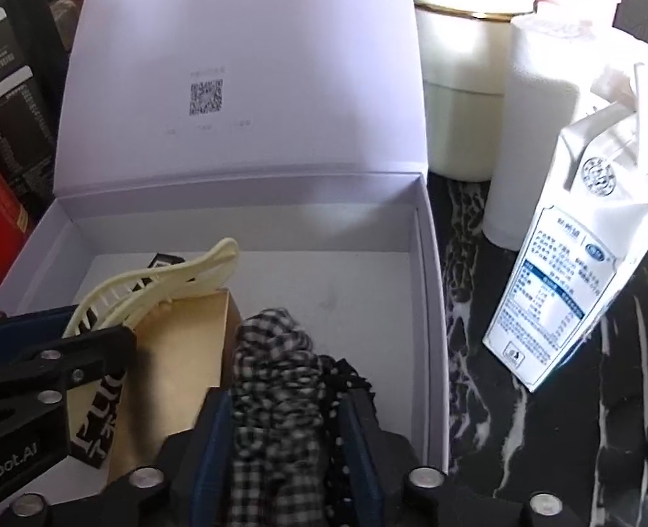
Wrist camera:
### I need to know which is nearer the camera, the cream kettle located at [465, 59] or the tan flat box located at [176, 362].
The tan flat box.

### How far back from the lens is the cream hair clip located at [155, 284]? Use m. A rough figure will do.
Around 0.15 m.

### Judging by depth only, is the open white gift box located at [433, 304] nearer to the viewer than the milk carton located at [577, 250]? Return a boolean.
False

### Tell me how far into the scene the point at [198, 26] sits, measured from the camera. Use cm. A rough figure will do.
Around 20 cm.

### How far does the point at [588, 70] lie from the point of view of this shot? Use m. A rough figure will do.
Around 0.14 m.

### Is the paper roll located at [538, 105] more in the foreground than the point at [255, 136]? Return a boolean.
True

